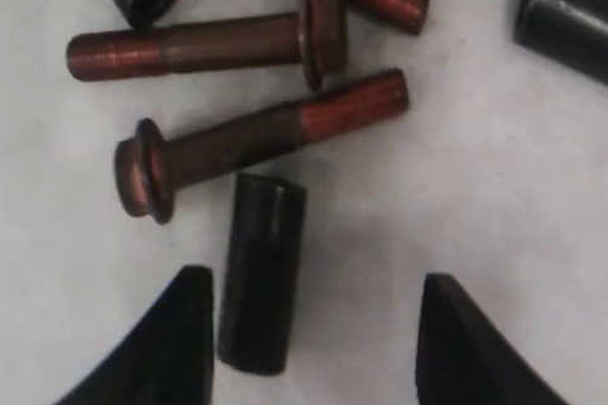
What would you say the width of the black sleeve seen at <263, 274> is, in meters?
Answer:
About 0.017 m.
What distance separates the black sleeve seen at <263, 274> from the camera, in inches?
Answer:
About 5.5 in from the camera.
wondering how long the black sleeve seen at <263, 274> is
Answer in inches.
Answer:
Roughly 1.8 in at its longest.
